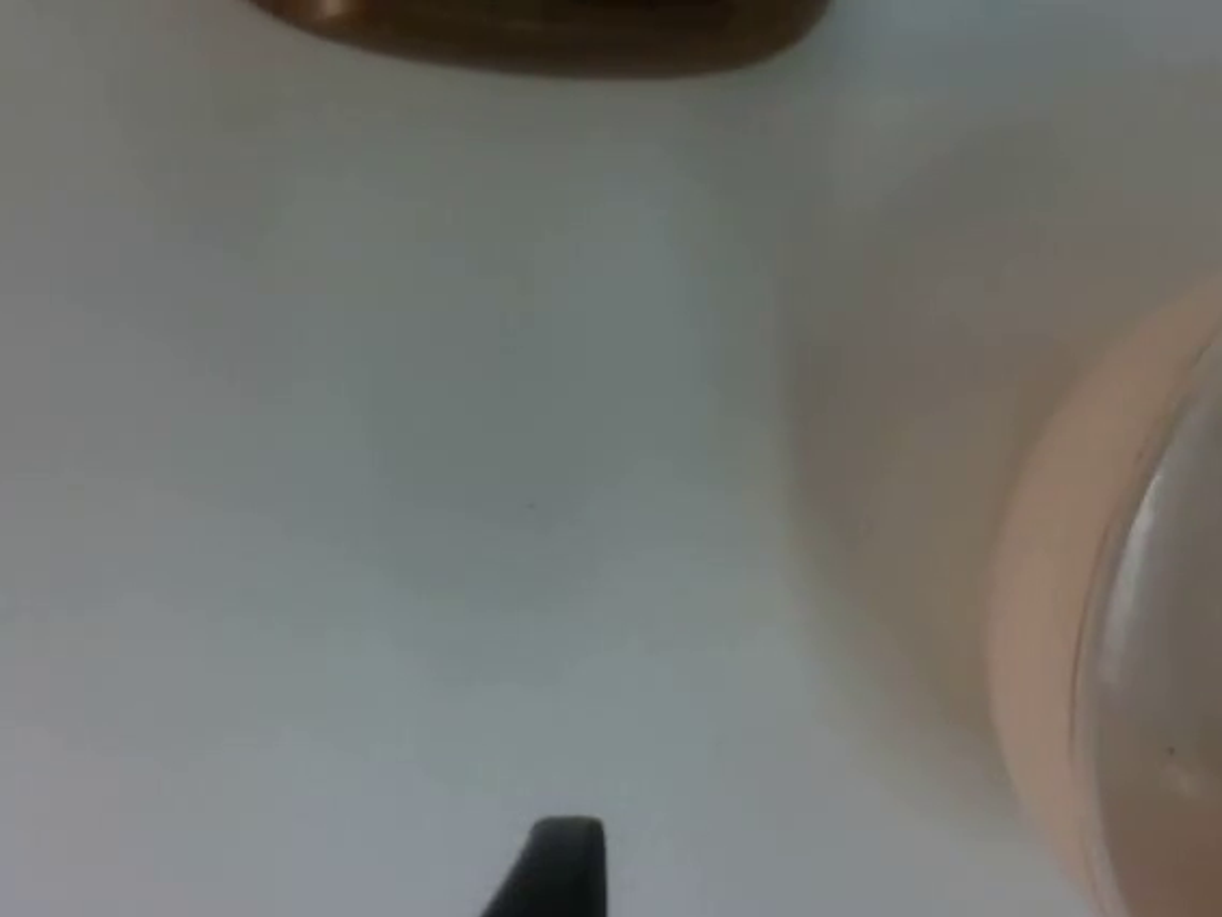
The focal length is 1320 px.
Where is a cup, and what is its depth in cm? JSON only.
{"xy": [533, 33], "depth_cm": 18.8}
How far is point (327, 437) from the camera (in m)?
0.209
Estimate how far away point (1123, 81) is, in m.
0.236
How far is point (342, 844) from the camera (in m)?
0.221
